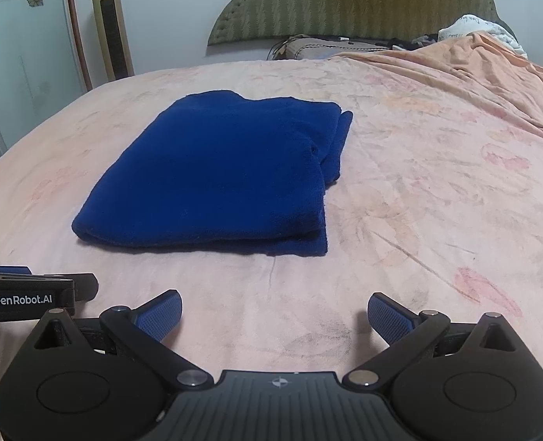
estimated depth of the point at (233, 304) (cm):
17
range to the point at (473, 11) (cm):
113
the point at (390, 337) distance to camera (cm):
11
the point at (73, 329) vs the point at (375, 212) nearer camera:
point at (73, 329)
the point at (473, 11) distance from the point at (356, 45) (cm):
97
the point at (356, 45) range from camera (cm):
119
